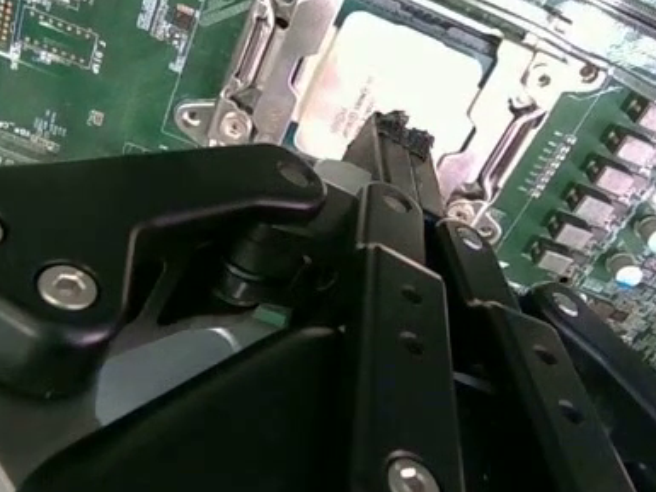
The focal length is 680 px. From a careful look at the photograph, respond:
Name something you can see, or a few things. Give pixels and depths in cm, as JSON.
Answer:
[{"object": "cpu cover", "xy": [281, 48], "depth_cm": 16.9}]

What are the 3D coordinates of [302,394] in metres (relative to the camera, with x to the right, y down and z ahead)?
(-0.003, 0.017, 0.081)

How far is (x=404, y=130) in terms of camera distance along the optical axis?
6.37 inches

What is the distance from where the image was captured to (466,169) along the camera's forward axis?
0.616 feet

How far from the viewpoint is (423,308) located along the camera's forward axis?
0.094 metres

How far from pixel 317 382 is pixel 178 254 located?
1.16 inches

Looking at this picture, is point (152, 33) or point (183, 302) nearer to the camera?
point (183, 302)

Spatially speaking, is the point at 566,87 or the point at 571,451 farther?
the point at 566,87

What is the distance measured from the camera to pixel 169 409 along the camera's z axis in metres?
0.072

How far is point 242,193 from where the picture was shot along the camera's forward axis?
10.4cm

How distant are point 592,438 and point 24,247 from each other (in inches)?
2.78

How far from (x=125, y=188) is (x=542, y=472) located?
0.064 metres

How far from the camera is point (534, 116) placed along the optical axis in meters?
0.179

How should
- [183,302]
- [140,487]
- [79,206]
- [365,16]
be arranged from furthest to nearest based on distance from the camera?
1. [365,16]
2. [183,302]
3. [79,206]
4. [140,487]

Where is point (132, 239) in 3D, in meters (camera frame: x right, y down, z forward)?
(-0.024, -0.001, 0.085)

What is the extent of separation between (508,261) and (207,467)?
161 millimetres

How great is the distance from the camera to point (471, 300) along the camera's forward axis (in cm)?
10.9

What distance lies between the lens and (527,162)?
19.2cm
